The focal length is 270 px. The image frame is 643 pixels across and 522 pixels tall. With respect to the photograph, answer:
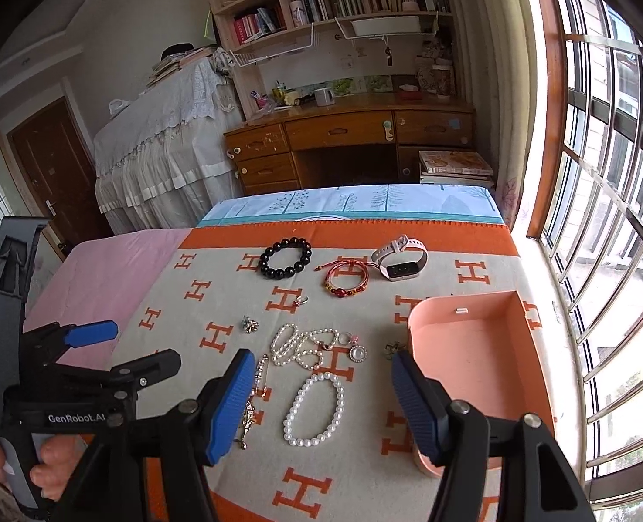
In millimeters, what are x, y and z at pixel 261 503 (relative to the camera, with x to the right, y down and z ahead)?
(-59, 231, 170)

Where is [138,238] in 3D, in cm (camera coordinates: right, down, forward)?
(-81.7, -11.9, 98.9)

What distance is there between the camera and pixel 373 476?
17.8 cm

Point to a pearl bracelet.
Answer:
[316, 409]

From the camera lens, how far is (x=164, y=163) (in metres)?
1.31

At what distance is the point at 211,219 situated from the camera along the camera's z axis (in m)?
0.61

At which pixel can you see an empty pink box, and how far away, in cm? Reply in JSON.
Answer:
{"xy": [475, 376], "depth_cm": 22.3}

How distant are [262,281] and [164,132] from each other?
1455 millimetres

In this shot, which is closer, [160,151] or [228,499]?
[228,499]

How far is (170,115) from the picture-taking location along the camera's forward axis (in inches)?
47.87

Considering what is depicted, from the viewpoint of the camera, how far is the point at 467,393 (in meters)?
0.21

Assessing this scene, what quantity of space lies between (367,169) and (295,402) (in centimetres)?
133.3

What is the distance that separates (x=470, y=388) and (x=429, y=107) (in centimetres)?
104.4

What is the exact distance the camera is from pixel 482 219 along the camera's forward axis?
0.40m

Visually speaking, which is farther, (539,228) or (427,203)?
(539,228)

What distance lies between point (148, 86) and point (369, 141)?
5.139 ft

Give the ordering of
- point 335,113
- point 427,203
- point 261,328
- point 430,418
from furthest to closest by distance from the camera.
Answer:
point 335,113, point 427,203, point 261,328, point 430,418

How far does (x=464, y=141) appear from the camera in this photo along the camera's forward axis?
3.020 feet

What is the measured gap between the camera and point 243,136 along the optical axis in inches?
47.19
